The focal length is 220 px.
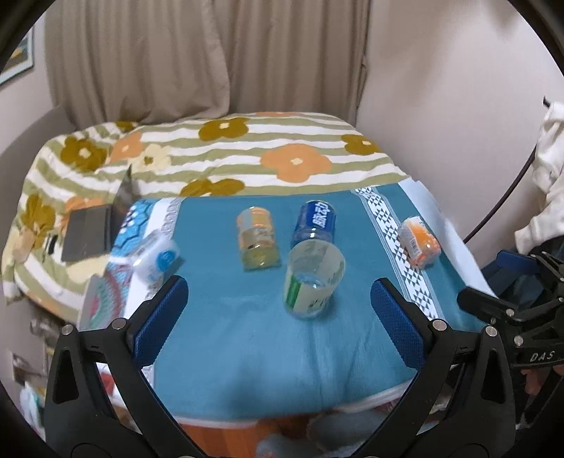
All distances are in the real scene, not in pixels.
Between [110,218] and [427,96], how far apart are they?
1468mm

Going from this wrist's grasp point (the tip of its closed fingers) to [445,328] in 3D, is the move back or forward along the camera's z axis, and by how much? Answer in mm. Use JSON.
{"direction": "back", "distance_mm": 71}

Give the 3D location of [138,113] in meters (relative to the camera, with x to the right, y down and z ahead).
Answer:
(-1.004, -0.723, 1.165)

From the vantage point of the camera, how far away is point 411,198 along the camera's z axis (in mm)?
472

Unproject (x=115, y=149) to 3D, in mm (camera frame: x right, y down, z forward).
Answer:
(-935, -375, 929)

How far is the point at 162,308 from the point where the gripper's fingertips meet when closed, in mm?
73

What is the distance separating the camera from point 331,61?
116.7 cm

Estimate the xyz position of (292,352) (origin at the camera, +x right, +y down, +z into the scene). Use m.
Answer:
(0.016, 0.179, 0.245)

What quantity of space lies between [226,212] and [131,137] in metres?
1.047

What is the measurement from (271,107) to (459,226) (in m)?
1.323

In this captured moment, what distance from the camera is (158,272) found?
279mm

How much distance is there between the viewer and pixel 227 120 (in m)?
1.086

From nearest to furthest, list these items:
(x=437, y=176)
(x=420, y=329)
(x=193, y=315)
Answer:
(x=420, y=329), (x=193, y=315), (x=437, y=176)

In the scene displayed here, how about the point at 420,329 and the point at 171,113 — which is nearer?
the point at 420,329

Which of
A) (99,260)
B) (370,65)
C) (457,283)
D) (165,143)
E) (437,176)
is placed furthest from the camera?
(370,65)

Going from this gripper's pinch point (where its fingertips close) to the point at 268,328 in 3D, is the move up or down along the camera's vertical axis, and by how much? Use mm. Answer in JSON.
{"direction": "down", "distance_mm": 119}

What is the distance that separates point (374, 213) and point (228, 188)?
19.89 inches

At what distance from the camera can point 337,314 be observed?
0.285 meters

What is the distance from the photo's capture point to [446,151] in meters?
0.726

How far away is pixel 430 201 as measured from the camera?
415mm

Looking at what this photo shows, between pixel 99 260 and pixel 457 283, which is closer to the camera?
pixel 457 283

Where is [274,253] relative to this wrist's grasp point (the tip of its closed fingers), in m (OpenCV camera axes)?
(-0.009, 0.021, 0.187)

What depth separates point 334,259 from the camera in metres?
0.241

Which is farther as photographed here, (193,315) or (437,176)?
(437,176)

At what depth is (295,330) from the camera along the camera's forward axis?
267mm

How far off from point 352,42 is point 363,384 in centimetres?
166.4

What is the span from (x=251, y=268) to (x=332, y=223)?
0.477ft
